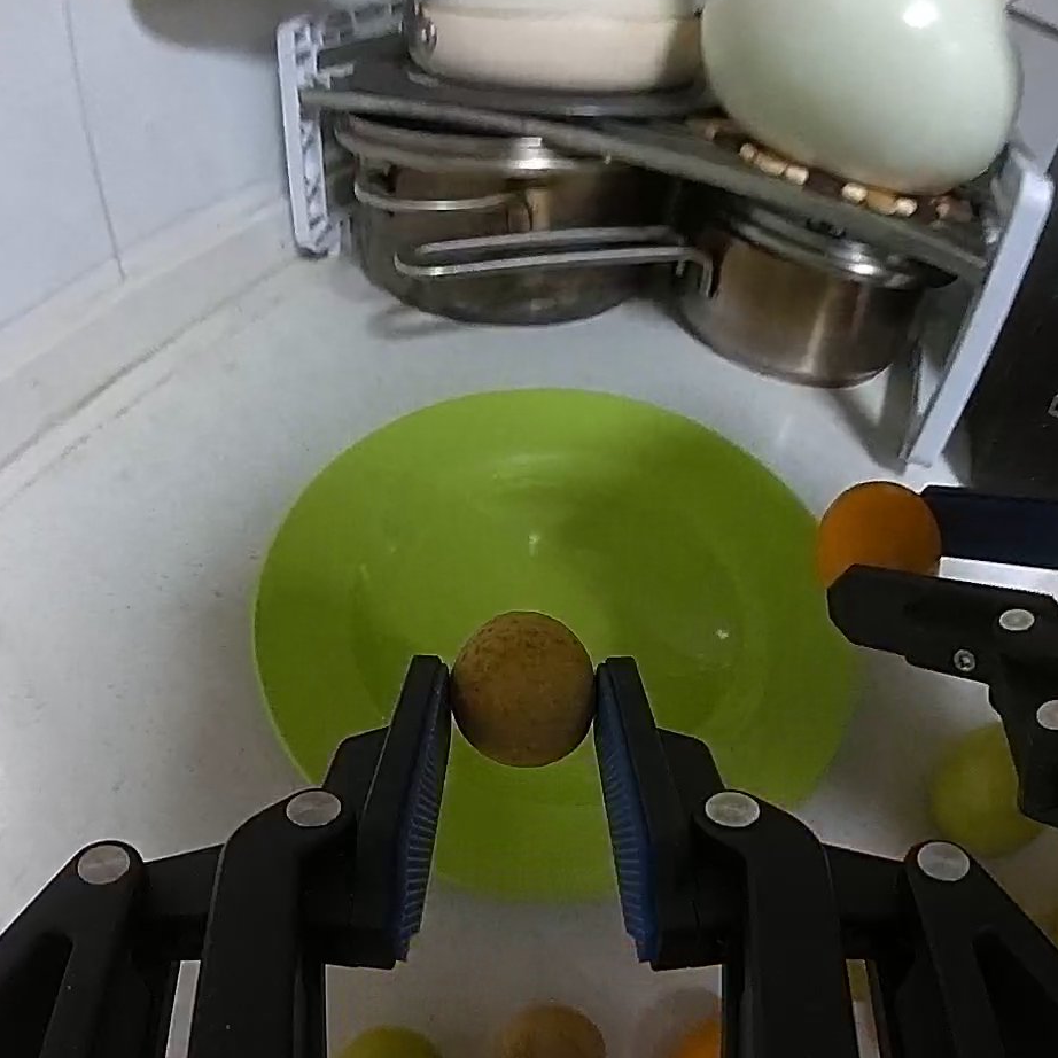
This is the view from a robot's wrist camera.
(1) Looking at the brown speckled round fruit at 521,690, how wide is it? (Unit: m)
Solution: 0.024 meters
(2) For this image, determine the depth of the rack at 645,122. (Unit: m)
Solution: 0.307 meters
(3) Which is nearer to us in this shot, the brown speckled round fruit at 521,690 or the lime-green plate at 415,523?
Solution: the brown speckled round fruit
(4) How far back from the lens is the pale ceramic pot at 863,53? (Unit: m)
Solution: 0.212 meters
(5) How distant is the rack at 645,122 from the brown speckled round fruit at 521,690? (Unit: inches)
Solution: 11.7 inches
